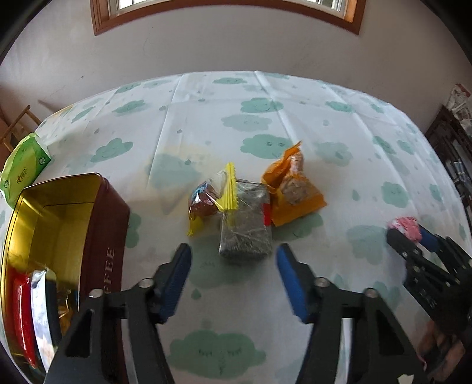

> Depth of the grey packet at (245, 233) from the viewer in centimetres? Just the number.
12.2
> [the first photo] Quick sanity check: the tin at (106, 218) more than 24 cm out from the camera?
nope
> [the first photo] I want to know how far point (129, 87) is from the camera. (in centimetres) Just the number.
31.4
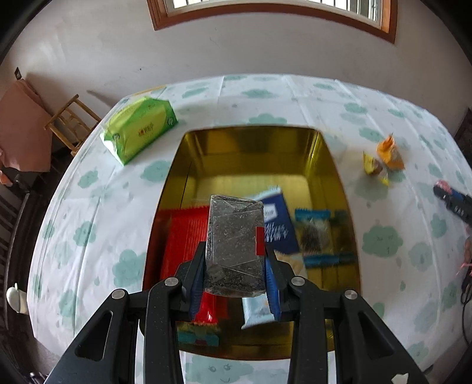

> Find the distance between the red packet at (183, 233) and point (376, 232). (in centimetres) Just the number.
22.1
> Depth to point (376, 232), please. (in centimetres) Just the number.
17.0
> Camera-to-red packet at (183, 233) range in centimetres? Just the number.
16.1
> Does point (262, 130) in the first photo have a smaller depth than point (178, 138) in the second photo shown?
yep
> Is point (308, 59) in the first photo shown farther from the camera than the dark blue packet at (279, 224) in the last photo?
yep
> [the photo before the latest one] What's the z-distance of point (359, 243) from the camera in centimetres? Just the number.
14.6
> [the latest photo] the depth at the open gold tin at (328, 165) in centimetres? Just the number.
18.2
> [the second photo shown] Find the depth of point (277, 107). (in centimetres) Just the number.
31.5
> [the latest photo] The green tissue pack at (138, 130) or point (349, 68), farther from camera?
point (349, 68)
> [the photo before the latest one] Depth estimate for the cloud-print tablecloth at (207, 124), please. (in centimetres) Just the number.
22.4
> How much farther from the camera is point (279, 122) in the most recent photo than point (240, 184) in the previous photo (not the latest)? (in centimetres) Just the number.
14.6
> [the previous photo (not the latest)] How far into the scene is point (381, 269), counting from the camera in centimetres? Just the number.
13.0
